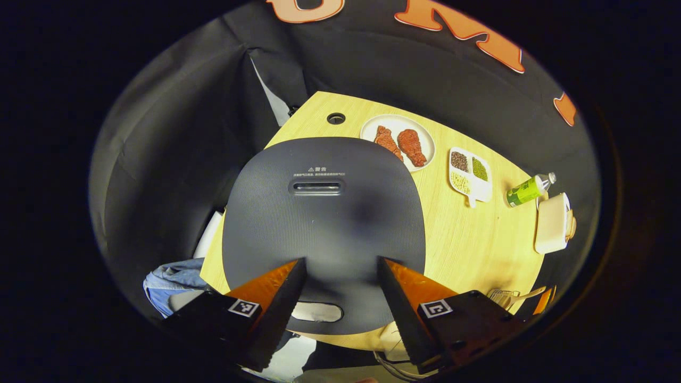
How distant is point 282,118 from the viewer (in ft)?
3.478

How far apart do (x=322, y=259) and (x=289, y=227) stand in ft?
0.156

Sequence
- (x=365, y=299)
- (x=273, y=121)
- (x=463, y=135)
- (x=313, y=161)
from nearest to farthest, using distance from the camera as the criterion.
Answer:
1. (x=365, y=299)
2. (x=313, y=161)
3. (x=463, y=135)
4. (x=273, y=121)

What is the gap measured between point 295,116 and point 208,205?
2.372 feet

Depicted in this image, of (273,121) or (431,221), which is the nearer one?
(431,221)

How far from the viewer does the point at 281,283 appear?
4.15 inches

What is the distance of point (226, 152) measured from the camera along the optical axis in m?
0.742

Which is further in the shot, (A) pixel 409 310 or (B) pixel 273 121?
(B) pixel 273 121

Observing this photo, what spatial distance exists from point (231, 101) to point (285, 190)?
801 mm

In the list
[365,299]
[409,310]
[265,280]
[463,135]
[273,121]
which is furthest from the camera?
[273,121]

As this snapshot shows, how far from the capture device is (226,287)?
0.977 ft

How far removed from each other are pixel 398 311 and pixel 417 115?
0.609m

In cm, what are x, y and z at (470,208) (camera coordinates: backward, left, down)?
(-35.0, -34.6, 3.6)

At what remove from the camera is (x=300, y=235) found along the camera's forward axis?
0.156 metres

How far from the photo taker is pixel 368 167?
0.582ft

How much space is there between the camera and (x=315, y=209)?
164 millimetres

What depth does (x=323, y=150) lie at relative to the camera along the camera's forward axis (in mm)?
187

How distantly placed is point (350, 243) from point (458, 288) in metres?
0.361

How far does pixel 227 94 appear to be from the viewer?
1.718 feet

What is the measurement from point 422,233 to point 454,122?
510mm

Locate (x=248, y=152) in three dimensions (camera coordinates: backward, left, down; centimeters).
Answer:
(-93.2, 57.4, -31.3)

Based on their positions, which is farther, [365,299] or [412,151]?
[412,151]

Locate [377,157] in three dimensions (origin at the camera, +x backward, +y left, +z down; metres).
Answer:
(-0.181, -0.043, -0.048)
